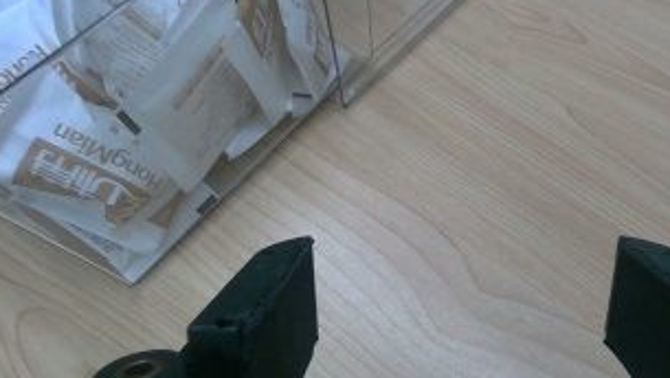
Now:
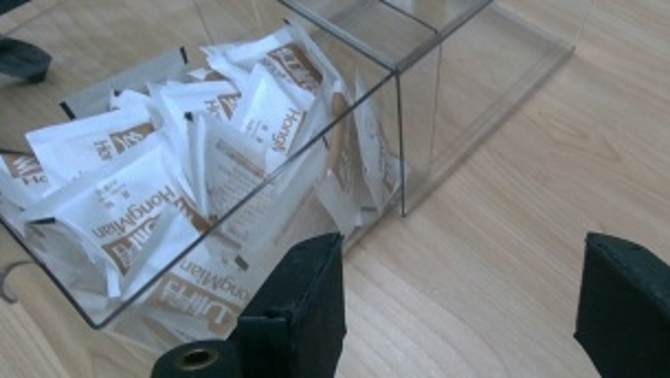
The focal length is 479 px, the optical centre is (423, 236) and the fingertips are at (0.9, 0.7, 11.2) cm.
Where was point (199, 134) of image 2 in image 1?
out of view
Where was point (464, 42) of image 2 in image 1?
out of view
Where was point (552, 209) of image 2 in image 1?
[512, 94]
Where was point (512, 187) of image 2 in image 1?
[467, 73]
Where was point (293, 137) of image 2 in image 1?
out of view
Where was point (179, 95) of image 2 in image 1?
out of view
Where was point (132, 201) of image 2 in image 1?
out of view
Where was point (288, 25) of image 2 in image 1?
out of view
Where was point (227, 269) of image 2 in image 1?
[118, 140]
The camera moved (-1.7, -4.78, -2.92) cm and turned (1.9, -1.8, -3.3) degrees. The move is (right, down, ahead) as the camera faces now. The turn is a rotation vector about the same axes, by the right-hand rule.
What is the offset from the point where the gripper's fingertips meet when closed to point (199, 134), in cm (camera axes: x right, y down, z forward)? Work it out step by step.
In image 1: out of view, so can't triangulate
Depth ≈ 19.2 cm
Right of the camera = (x - centre x) × depth / focal length = (199 - 423) × 19.2 / 479 = -9.0 cm
Down from the camera = (y - centre y) × depth / focal length = (134 - 236) × 19.2 / 479 = -4.1 cm
From the fingertips = (right, down, depth) - fingertips = (-9.0, -4.1, 19.2) - (0.9, 0.7, 11.2) = (-9.9, -4.8, 8.0) cm
Between the fingers? no
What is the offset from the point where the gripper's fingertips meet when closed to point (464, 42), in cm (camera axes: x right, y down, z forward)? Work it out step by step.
In image 1: out of view, so can't triangulate
Depth ≈ 20.6 cm
Right of the camera = (x - centre x) × depth / focal length = (464 - 423) × 20.6 / 479 = 1.8 cm
Down from the camera = (y - centre y) × depth / focal length = (42 - 236) × 20.6 / 479 = -8.3 cm
From the fingertips = (right, down, depth) - fingertips = (1.8, -8.3, 20.6) - (0.9, 0.7, 11.2) = (0.9, -9.0, 9.4) cm
Between the fingers? no
